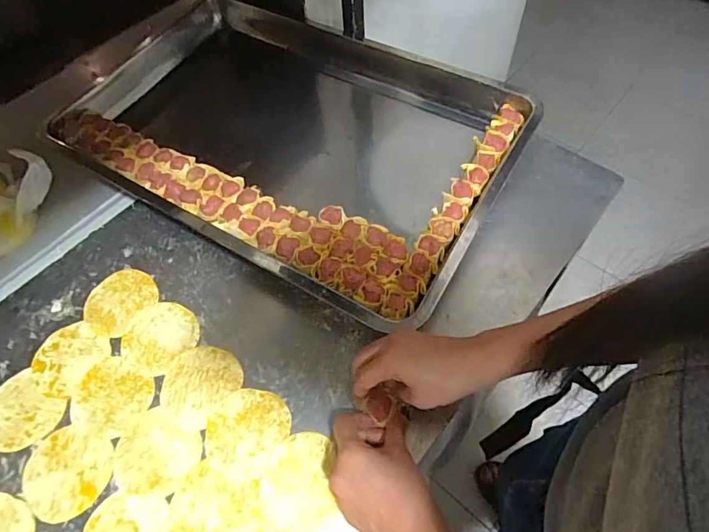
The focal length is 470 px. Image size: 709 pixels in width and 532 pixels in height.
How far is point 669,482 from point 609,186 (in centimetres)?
50.0

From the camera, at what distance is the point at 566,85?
68.49 inches

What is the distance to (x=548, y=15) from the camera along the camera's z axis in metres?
1.647

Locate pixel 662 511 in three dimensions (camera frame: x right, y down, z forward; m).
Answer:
(0.106, 0.084, 0.167)

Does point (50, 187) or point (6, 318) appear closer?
point (6, 318)

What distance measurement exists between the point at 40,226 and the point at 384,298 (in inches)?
18.65

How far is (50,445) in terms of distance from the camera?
1.564ft

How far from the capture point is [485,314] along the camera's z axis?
52.7cm

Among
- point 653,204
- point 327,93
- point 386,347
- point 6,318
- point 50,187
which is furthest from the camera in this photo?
point 653,204

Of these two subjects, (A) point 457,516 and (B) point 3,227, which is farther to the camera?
(A) point 457,516

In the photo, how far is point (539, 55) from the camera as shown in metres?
1.728

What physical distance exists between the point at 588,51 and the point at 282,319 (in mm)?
1794

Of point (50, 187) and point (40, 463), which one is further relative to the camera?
point (50, 187)

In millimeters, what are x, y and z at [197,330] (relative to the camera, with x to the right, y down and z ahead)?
(-176, 71, 531)

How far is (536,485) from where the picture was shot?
1.146ft

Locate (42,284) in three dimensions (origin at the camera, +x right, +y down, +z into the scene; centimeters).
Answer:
(-37.7, 2.2, 57.2)

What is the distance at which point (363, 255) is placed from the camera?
1.741 ft

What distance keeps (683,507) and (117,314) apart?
540 millimetres

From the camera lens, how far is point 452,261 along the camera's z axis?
50.3 cm

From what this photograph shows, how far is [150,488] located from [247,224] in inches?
11.31

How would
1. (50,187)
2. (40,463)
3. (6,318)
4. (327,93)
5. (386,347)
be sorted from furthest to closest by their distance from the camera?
(327,93), (50,187), (6,318), (40,463), (386,347)

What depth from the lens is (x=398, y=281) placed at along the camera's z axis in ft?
1.684

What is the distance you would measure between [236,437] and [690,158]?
1921mm
